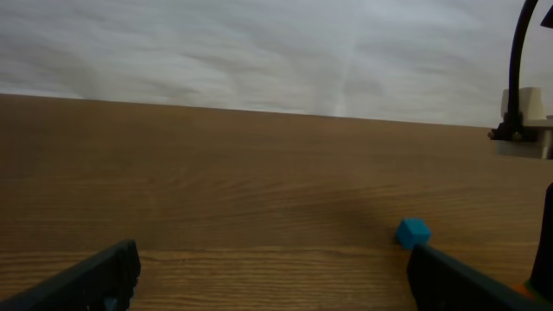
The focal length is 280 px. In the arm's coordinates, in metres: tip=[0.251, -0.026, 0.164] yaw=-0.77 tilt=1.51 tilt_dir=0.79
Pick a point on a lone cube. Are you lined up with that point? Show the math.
Lone cube: at (414, 232)
Spot straight below the gripper: below the image
Gap right in the image ≈ 0.182 m
Gap up in the image ≈ 0.189 m
Image right, in the arm's axes = (cos(yaw), sin(yaw)) = (cos(-0.77), sin(-0.77)) = (0.718, -0.696)
Image up, in the arm's axes = (-sin(yaw), cos(yaw)) = (0.696, 0.718)
Move = gap right · image right + gap up · image up = 0.182 · (0.718, -0.696) + 0.189 · (0.696, 0.718) = (0.262, 0.009) m
Target = tip + move = (0.251, -0.026) + (0.262, 0.009) = (0.513, -0.017) m
Distance to move = √(0.262² + 0.009²) = 0.262 m
Lined up (within 0.02 m)? 0.262 ≥ 0.02, so no
